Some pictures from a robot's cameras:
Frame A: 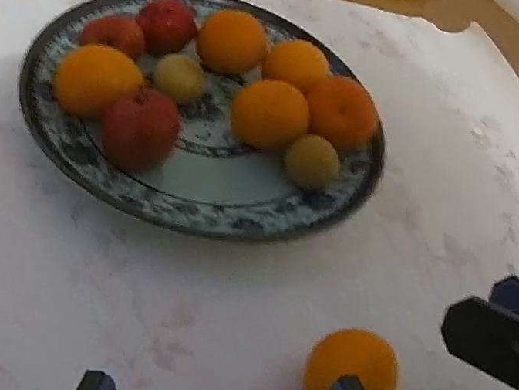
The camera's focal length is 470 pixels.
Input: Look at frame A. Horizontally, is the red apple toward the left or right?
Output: left
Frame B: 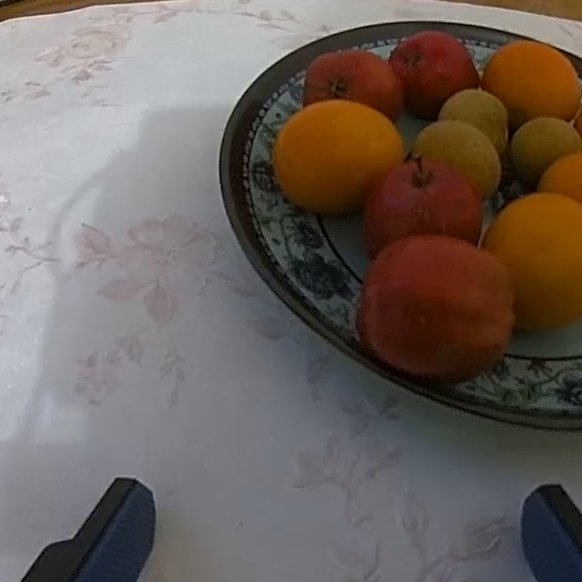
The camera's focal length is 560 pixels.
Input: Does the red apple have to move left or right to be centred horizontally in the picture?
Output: left
